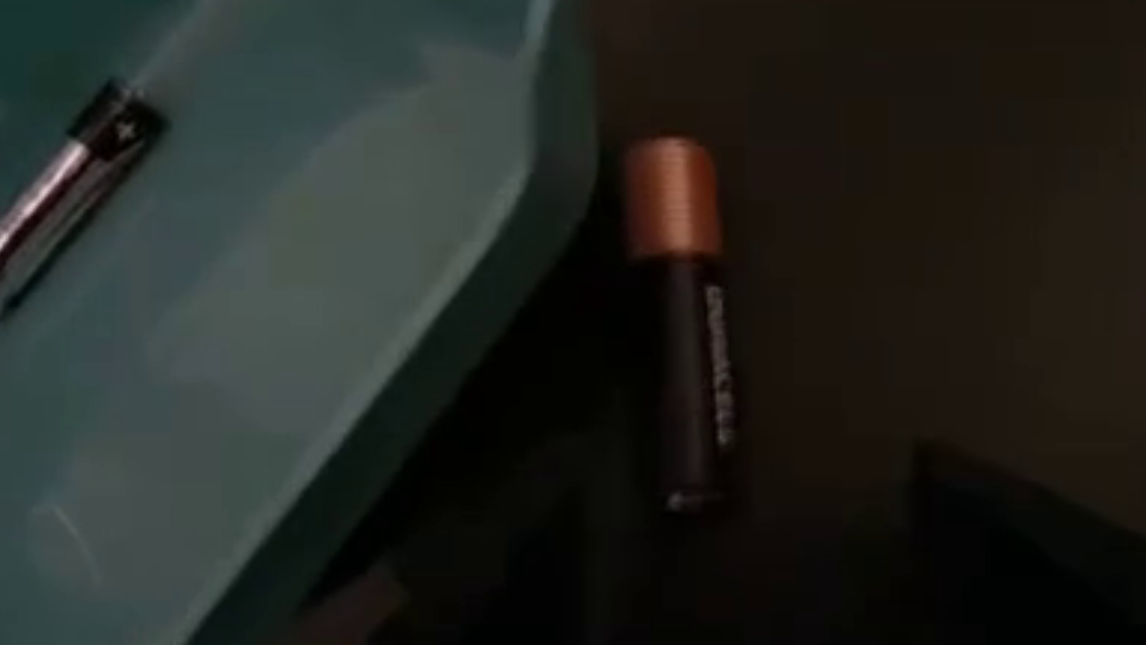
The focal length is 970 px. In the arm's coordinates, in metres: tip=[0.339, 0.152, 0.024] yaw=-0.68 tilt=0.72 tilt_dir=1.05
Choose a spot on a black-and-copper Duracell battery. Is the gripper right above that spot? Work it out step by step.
Black-and-copper Duracell battery: pixel (687, 380)
Going straight down, the gripper lands at: (756, 508)
Gap right in the picture ~ -0.008 m
Gap up in the picture ~ 0.017 m
Picture right, in the arm's axes = (cos(yaw), sin(yaw)) = (cos(-0.68), sin(-0.68)) = (0.778, -0.629)
Picture up, in the arm's axes = (-sin(yaw), cos(yaw)) = (0.629, 0.778)
Move = gap right * picture right + gap up * picture up = -0.008 * (0.778, -0.629) + 0.017 * (0.629, 0.778) = (0.004, 0.018) m
Target = tip + move = (0.339, 0.152) + (0.004, 0.018) = (0.343, 0.170) m
Distance to move = sqrt(0.004**2 + 0.018**2) = 0.018 m
Lined up (within 0.02 m)? 0.018 < 0.02, so yes
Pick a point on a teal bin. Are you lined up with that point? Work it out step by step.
Teal bin: pixel (43, 491)
Going straight down, the gripper lands at: (756, 508)
Gap right in the picture ~ -0.107 m
Gap up in the picture ~ 0.006 m
Picture right, in the arm's axes = (cos(yaw), sin(yaw)) = (cos(-0.68), sin(-0.68)) = (0.778, -0.629)
Picture up, in the arm's axes = (-sin(yaw), cos(yaw)) = (0.629, 0.778)
Move = gap right * picture right + gap up * picture up = -0.107 * (0.778, -0.629) + 0.006 * (0.629, 0.778) = (-0.079, 0.072) m
Target = tip + move = (0.339, 0.152) + (-0.079, 0.072) = (0.260, 0.224) m
Distance to move = sqrt((-0.079)**2 + 0.072**2) = 0.107 m
Lined up (within 0.02 m)? 0.107 >= 0.02, so no
